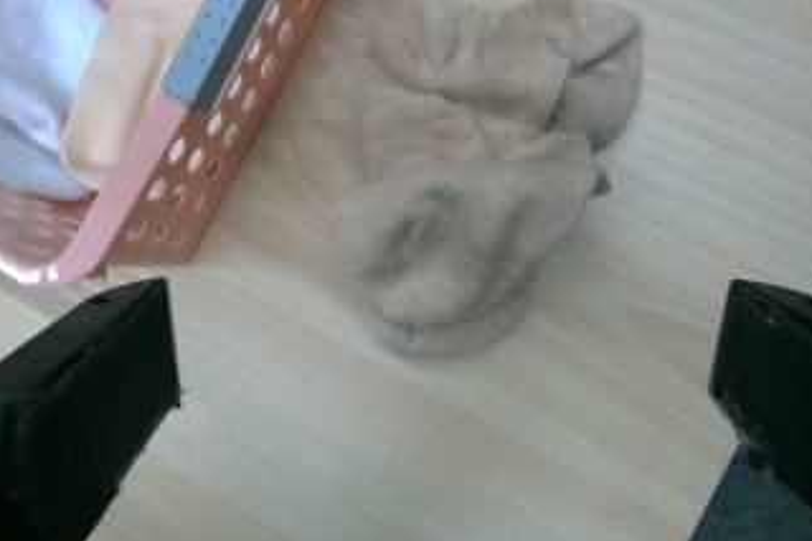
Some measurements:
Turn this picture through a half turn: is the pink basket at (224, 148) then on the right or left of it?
right
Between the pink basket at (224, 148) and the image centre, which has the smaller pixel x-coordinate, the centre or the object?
the object
